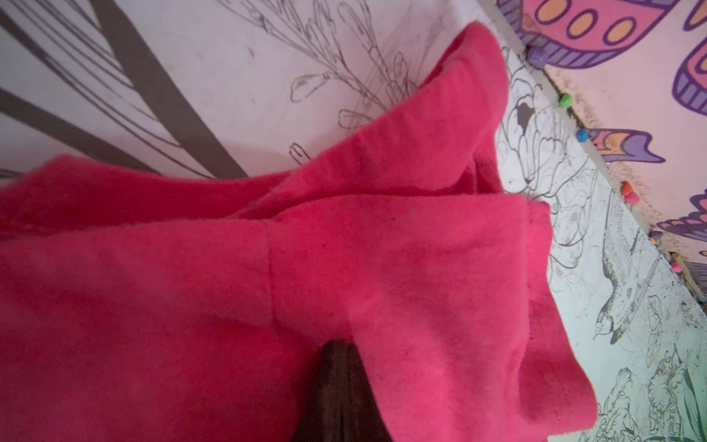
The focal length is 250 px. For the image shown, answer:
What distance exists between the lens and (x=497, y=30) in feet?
0.435

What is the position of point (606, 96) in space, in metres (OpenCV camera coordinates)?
(0.163, -0.075, 0.166)

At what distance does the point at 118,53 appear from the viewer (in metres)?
0.063

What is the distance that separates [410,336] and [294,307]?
46mm

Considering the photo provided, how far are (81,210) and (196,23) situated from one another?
2.27 inches

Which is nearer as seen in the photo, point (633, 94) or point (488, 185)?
point (488, 185)

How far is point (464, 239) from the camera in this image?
0.330ft

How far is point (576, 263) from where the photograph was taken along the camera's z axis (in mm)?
175

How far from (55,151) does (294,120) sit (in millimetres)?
63

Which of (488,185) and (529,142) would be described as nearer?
(488,185)

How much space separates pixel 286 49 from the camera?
0.081 m

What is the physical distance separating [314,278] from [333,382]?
1.12 inches

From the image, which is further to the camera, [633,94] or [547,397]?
[633,94]

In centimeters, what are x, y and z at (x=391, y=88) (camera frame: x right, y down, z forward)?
(1.5, -5.0, 9.9)

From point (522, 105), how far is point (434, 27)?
6.7 centimetres

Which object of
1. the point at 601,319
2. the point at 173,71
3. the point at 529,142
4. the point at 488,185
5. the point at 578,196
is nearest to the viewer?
the point at 173,71

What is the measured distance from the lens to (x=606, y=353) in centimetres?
20.6

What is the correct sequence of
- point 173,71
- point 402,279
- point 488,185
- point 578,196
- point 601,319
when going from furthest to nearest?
point 601,319
point 578,196
point 488,185
point 402,279
point 173,71

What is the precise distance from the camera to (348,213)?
0.084m

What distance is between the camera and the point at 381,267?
0.295 ft

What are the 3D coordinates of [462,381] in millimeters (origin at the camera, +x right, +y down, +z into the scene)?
(45, 62, 105)

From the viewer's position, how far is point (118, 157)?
0.065 meters
